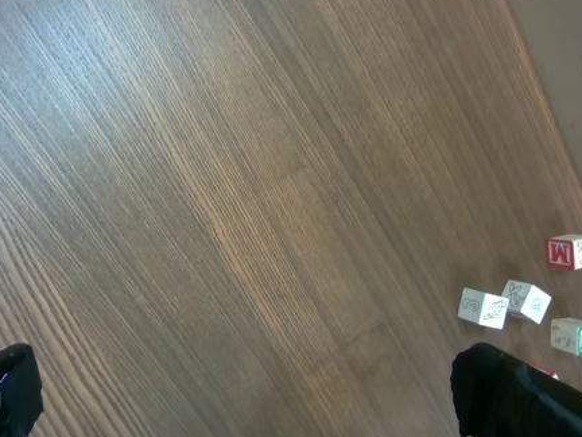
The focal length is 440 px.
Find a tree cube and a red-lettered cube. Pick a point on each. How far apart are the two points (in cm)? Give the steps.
Tree cube: at (482, 310), depth ≈ 40.8 cm
Red-lettered cube: at (571, 250), depth ≈ 44.2 cm
Gap across the image ≈ 12.2 cm
Depth gap = 44.2 - 40.8 = 3.4 cm
Total distance = sqrt(gap across the image^2 + depth gap^2) = sqrt(12.2^2 + 3.4^2) = 12.7 cm
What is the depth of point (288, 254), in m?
0.381
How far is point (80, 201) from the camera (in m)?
0.331
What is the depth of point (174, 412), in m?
0.354
